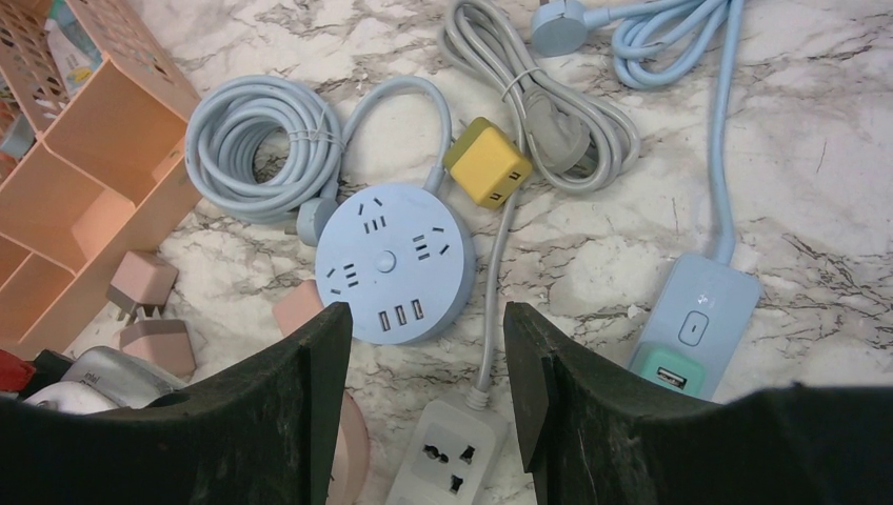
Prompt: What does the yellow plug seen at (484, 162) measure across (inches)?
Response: 1.9in

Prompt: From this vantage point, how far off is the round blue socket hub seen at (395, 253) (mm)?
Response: 300mm

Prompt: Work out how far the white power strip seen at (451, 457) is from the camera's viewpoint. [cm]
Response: 27.0cm

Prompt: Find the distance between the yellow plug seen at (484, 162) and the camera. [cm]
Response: 28.4cm

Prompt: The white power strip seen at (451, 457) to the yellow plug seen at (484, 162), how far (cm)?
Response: 17.9cm

